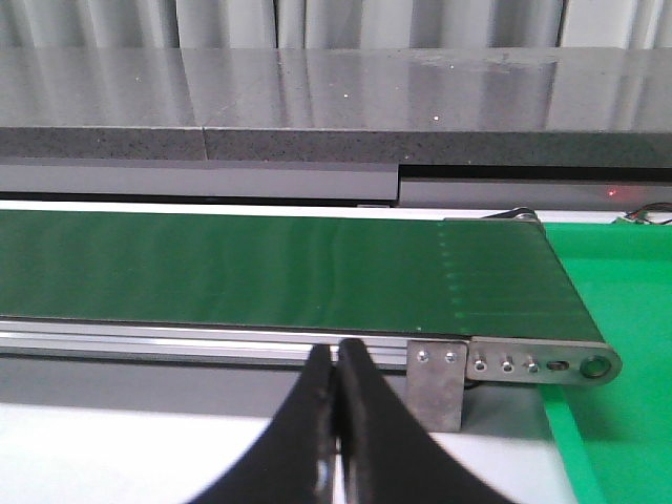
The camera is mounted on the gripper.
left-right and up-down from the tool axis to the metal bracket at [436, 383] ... 5.6 centimetres right, 11.4 centimetres down.
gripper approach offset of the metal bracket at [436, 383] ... 15.7 centimetres.
